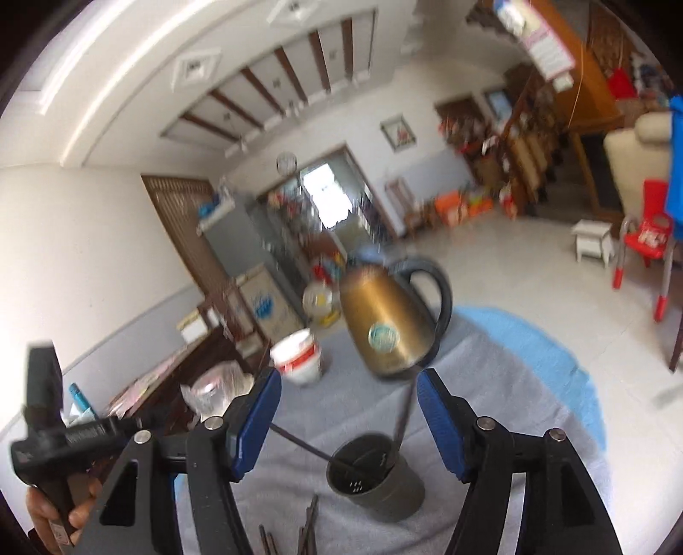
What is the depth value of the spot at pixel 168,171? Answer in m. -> 2.543 m
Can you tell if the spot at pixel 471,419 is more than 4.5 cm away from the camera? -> yes
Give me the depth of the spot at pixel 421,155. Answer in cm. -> 404.1 cm
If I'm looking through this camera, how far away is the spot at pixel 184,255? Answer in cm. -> 237.6 cm
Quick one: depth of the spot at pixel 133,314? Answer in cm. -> 149.8 cm
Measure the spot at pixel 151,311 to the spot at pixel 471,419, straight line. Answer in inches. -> 89.6 in
